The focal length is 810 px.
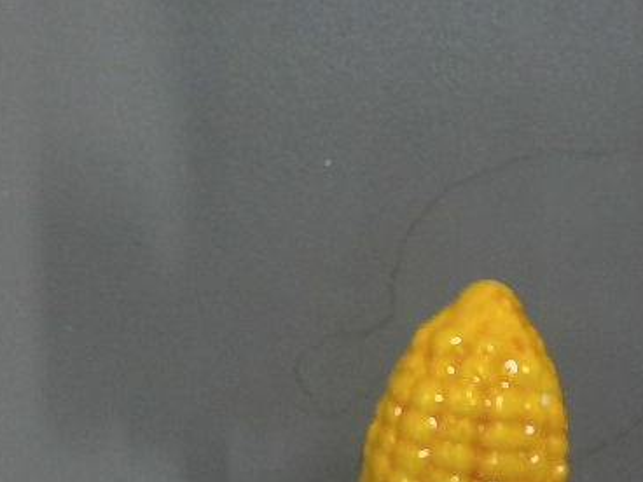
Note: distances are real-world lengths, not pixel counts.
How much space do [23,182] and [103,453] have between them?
6.4 centimetres

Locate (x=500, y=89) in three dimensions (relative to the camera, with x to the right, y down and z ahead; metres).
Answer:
(0.038, -0.032, 0.170)

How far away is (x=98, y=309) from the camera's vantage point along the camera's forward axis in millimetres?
185

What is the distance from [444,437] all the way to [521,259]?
0.167 feet

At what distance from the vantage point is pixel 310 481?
0.187m

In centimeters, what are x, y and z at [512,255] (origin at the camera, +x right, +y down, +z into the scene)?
(4.2, 0.3, 17.5)

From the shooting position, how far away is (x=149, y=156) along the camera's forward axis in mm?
179

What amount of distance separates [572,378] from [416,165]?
59 mm

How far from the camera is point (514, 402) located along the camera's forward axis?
5.49 inches

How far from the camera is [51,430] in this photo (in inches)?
7.50

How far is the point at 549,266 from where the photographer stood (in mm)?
174

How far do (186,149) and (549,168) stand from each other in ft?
0.260

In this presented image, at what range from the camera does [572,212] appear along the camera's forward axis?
17.2cm

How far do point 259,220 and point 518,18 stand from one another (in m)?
0.071

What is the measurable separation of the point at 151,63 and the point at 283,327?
65 mm

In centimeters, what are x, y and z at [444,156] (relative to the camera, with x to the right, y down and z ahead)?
(2.7, -1.8, 17.3)

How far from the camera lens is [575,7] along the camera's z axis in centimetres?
16.5

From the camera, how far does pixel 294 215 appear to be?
178mm
